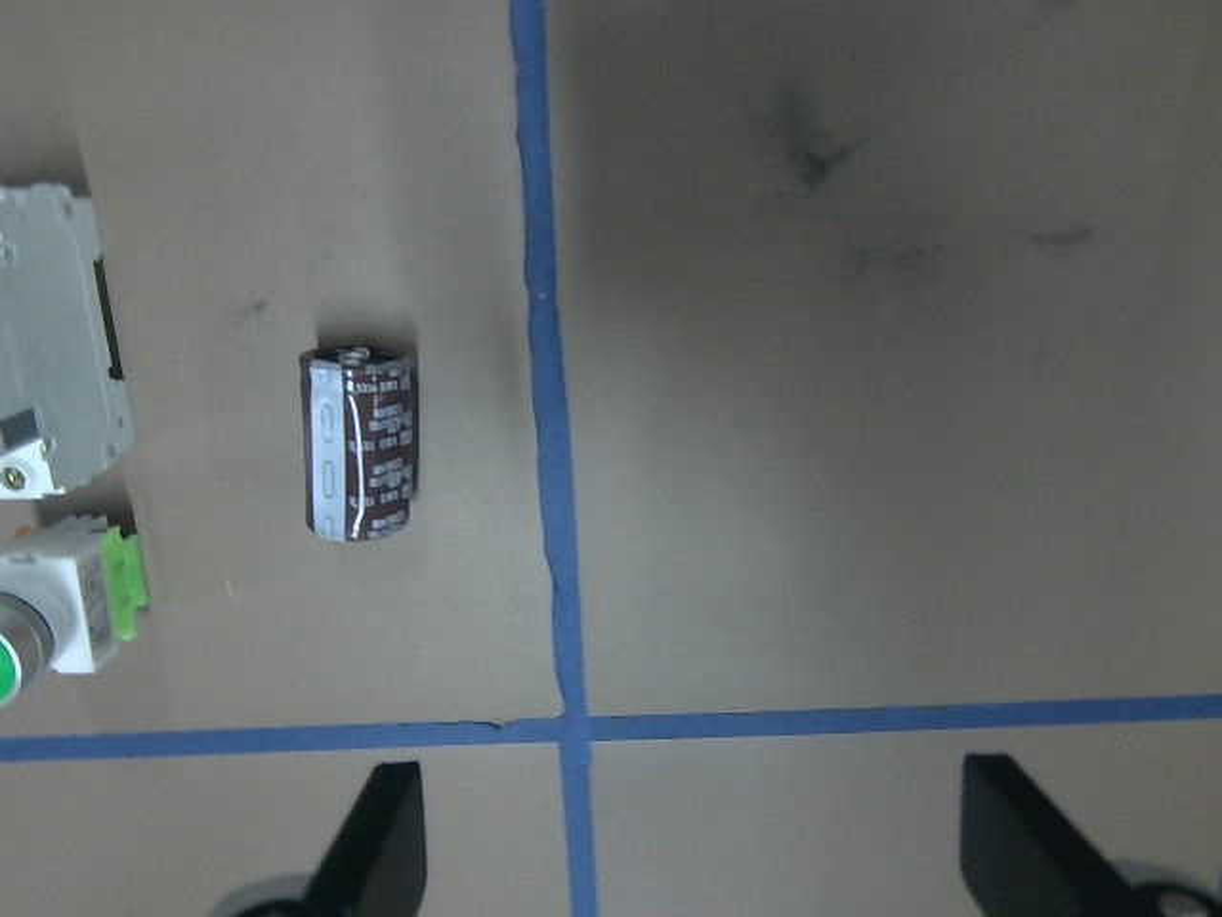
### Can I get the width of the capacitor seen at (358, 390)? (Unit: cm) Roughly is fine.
Looks like 3 cm.

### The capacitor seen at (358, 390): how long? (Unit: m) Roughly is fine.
around 0.06 m

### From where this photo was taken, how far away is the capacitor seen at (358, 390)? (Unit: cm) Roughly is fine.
About 24 cm from the camera.

